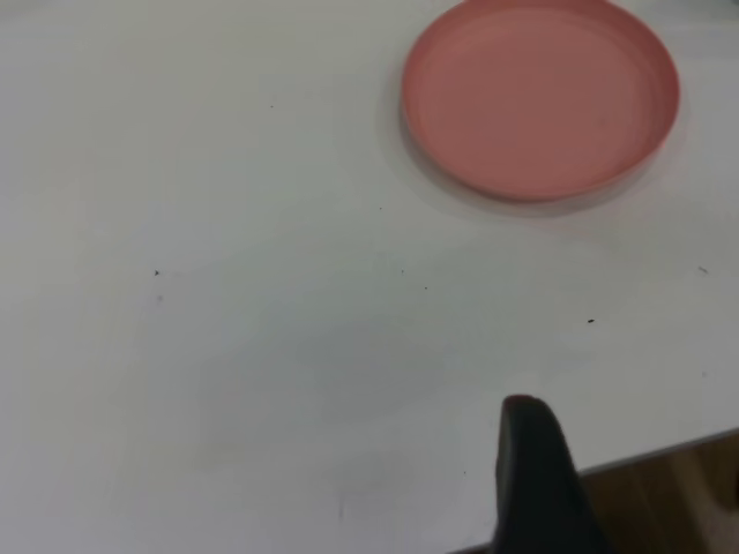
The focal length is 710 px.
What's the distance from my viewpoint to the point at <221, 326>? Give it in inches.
18.6
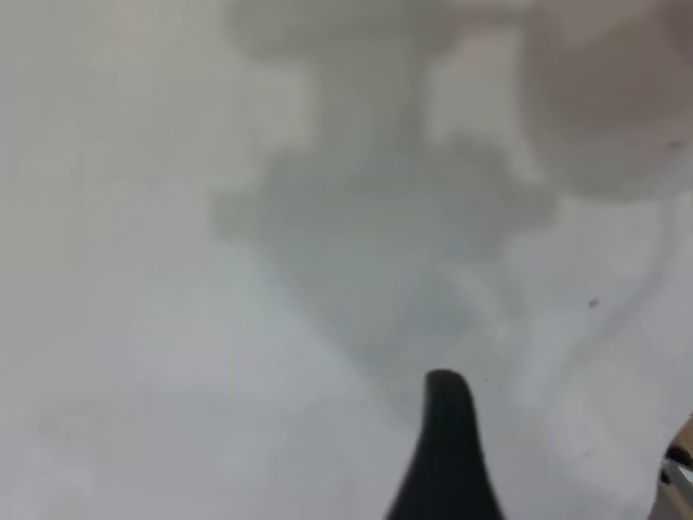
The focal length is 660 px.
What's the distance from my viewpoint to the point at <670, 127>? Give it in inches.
12.1
